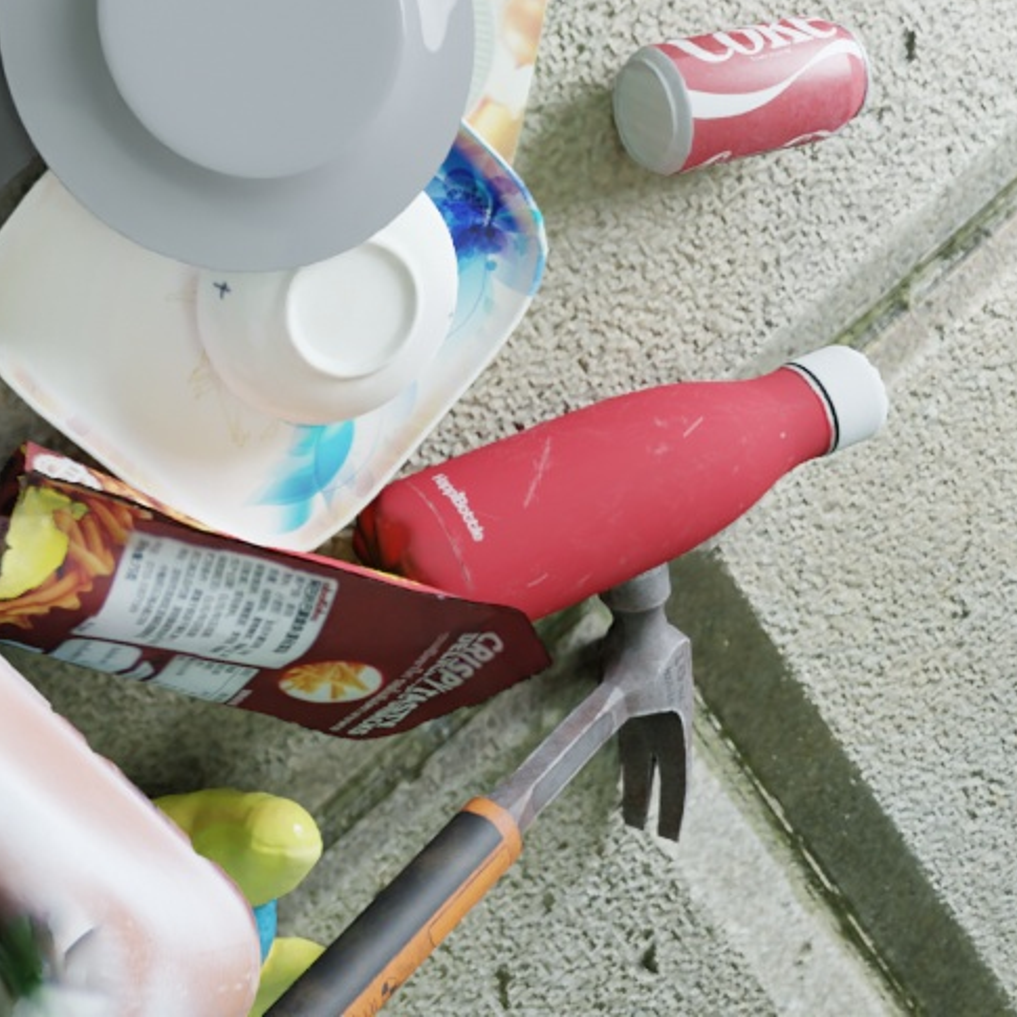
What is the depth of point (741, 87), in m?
0.770
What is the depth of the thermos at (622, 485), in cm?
80.1
